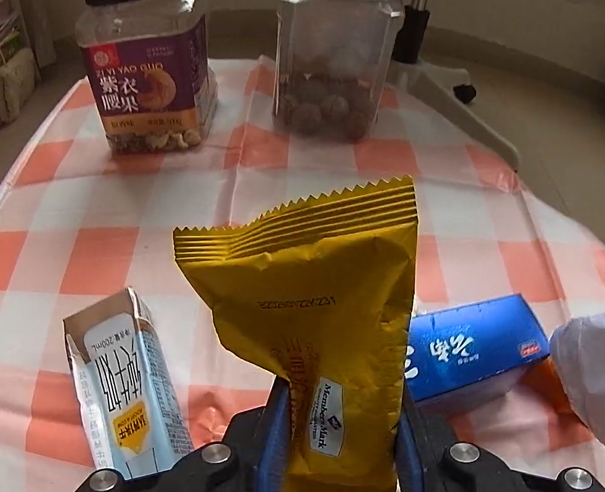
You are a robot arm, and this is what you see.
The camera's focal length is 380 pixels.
Quick one: depth of the yellow snack wrapper near x=312, y=325 in millimeters? No need to be exact.

95 mm

I need the actual distance from the blue box near x=472, y=349 to the checked tablecloth near x=59, y=263, not the on-screen one. In millimeters, please. No need to be exact.

279 mm

What's the distance from my viewpoint to the checked tablecloth near x=59, y=263 in millimeters? No need to be exact.

244 mm

I want to know how far the surface at x=506, y=353 is from the yellow snack wrapper near x=312, y=325. In millimeters, please. No need to be exact.

121 mm

The milk carton near x=127, y=386 is it farther from camera than the surface at x=448, y=235?

no

What's the distance to the blue box near x=472, y=349 from the camera position in millimeters? No need to be exact.

161 mm

the surface at x=578, y=434 further from lens than the surface at x=312, y=288

yes

Distance of the surface at x=150, y=126 from the lens in millimeters? No need to be exact.

290 mm

